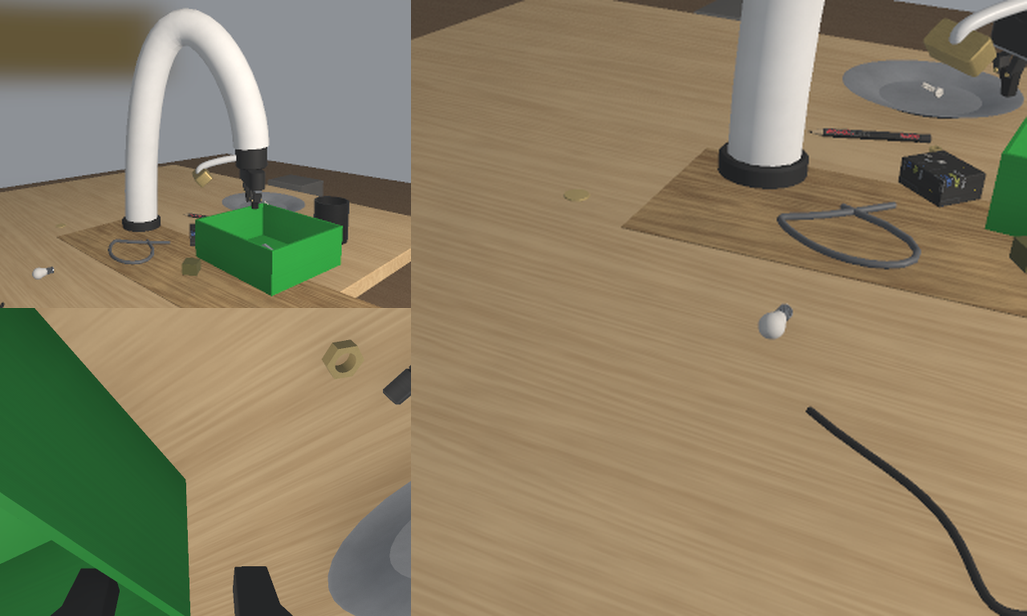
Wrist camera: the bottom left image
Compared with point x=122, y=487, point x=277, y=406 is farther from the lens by 0.033 metres.
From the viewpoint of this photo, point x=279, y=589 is 0.265 metres away.
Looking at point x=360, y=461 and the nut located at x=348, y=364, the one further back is point x=360, y=461.
